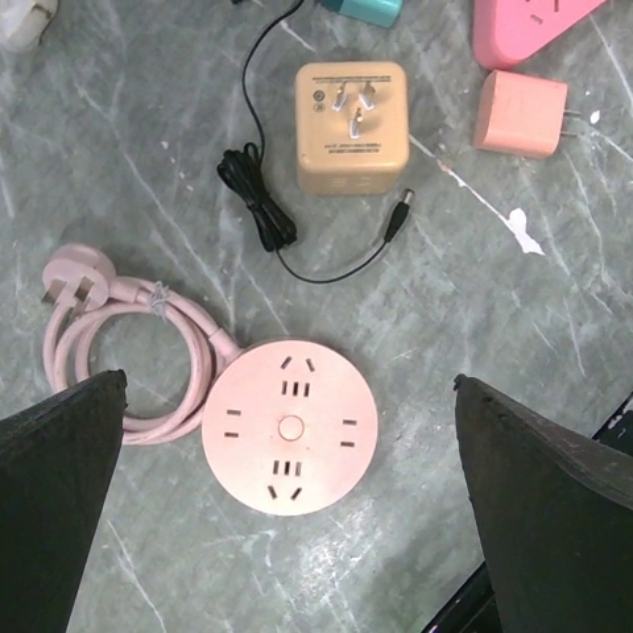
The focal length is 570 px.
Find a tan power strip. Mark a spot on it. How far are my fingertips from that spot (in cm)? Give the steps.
Where the fingertips would meet: pixel (287, 387), depth: about 14.9 cm
Tan power strip: pixel (348, 92), depth: about 28.6 cm
Ahead = object depth - fingertip depth = 28.6 - 14.9 = 13.7 cm
Right of the fingertips: about 2.5 cm
Down from the fingertips: about -13.2 cm
Total distance = sqrt(ahead^2 + right^2 + down^2) = sqrt(13.7^2 + 2.5^2 + (-13.2)^2) = 19.2 cm
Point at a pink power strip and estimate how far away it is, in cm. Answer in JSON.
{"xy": [520, 25], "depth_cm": 31.3}
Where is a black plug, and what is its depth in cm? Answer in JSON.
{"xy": [400, 214], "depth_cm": 34.2}
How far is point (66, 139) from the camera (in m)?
0.34
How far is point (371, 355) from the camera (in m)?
0.35
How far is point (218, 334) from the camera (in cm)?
33.1
